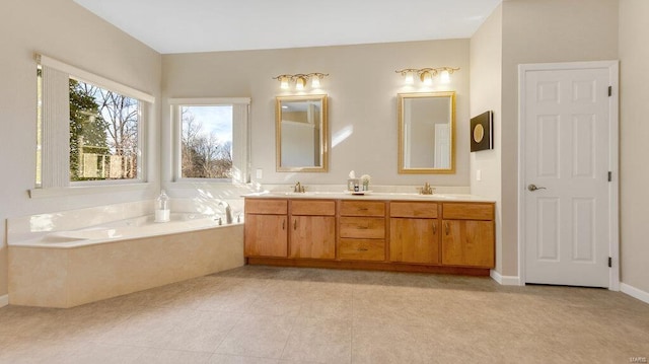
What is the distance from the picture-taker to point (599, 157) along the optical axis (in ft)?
8.95

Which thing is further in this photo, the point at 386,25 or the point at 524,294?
the point at 386,25

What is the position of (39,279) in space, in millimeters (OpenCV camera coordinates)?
(-2275, 776, 2342)

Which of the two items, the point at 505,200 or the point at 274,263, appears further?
the point at 274,263

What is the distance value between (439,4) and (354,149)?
5.80ft

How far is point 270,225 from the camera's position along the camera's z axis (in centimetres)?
337

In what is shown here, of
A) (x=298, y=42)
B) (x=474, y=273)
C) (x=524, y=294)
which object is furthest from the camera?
(x=298, y=42)

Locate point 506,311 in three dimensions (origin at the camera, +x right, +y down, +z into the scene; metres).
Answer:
(1.42, 1.02, 2.30)

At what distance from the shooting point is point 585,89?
9.03ft

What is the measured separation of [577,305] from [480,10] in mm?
2871

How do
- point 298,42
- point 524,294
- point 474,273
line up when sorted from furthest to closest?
point 298,42 > point 474,273 > point 524,294

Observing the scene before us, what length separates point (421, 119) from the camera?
365cm

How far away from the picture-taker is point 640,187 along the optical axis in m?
2.51

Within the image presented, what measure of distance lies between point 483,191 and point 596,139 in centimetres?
106

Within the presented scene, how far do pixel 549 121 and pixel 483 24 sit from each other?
1.29 metres

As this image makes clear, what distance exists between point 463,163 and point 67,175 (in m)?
4.23

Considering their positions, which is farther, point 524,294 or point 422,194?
point 422,194

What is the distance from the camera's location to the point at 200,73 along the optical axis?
4.03 m

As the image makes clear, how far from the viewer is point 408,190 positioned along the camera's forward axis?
3.67 m

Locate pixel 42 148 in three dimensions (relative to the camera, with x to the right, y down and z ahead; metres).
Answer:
(-2.47, -0.29, 2.57)

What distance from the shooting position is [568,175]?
9.11 ft

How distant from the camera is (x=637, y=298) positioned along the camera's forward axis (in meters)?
2.52

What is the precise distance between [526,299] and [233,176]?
11.4ft
